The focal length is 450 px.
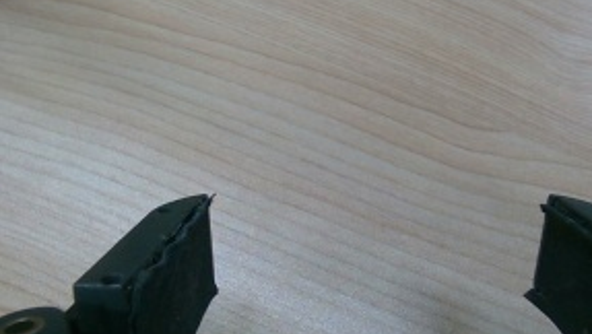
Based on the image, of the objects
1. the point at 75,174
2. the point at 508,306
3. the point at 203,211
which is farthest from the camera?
the point at 75,174

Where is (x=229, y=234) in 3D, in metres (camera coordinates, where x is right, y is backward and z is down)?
(-0.019, -0.136, 0.020)

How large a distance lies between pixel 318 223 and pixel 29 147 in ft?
0.320

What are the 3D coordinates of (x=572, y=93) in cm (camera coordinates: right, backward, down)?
(10.5, -16.2, -2.8)

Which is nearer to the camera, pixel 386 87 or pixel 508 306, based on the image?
pixel 508 306

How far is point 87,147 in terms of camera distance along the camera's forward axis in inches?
6.03

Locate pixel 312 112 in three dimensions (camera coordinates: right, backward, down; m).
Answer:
(0.006, -0.159, -0.019)

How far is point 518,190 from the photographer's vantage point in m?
0.142

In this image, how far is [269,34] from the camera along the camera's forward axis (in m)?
0.179

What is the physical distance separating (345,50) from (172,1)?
0.241 ft

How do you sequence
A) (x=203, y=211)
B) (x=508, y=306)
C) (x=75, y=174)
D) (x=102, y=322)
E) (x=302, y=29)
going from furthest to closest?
(x=302, y=29) > (x=75, y=174) > (x=508, y=306) > (x=203, y=211) > (x=102, y=322)

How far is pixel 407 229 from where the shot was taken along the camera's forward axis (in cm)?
13.5

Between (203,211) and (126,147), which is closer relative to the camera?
(203,211)

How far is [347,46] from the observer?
175mm

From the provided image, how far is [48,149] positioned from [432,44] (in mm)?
142

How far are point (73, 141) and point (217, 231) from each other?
0.060 meters

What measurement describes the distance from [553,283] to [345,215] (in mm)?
66

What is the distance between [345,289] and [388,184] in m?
0.038

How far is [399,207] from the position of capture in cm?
13.9

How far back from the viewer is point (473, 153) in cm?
14.9

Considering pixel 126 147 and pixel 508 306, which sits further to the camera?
pixel 126 147

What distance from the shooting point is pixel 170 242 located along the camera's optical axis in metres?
0.078

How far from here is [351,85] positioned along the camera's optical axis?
0.542 feet
